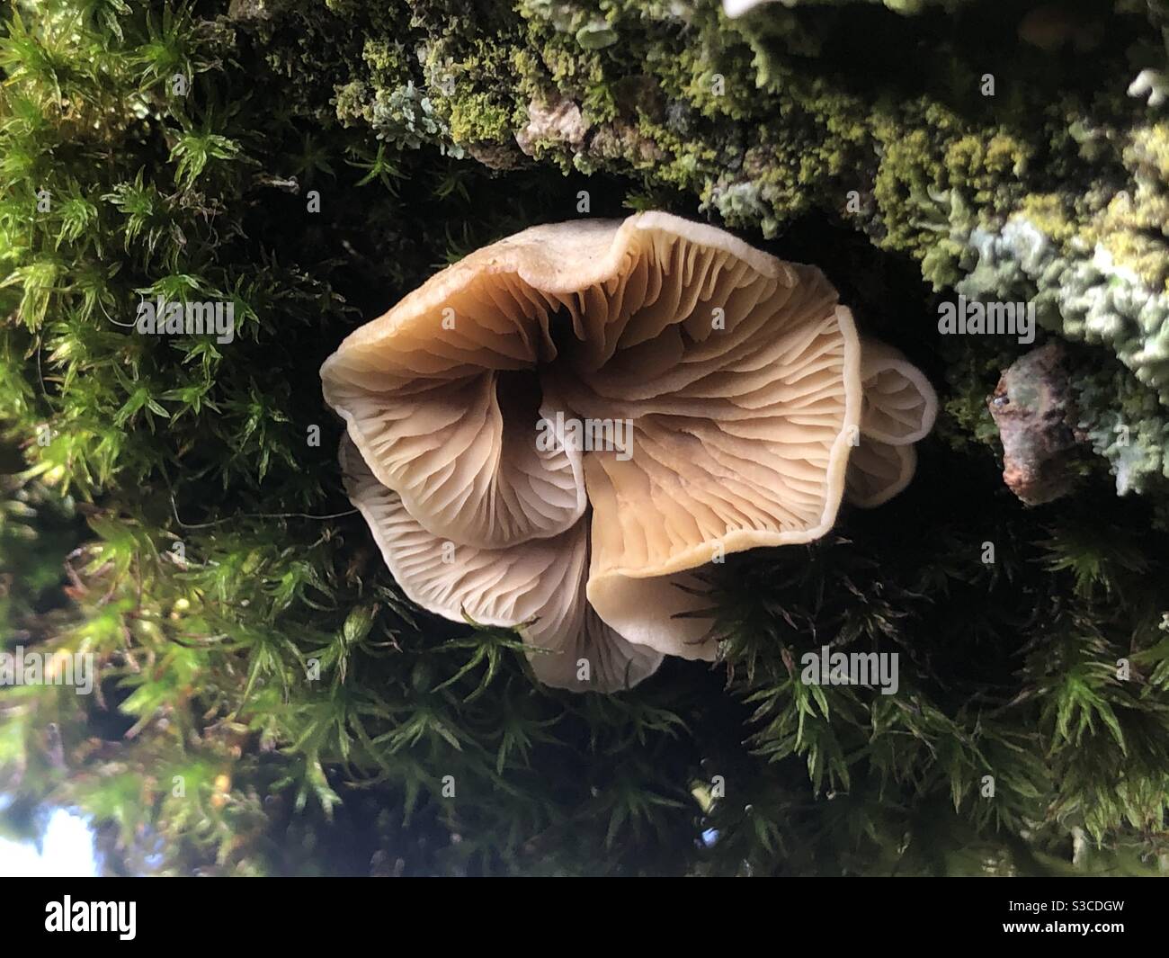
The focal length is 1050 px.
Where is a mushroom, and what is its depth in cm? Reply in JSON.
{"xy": [611, 367], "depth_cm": 7.2}
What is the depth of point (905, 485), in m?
0.070
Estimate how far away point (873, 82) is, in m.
0.055
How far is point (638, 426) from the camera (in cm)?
7.3
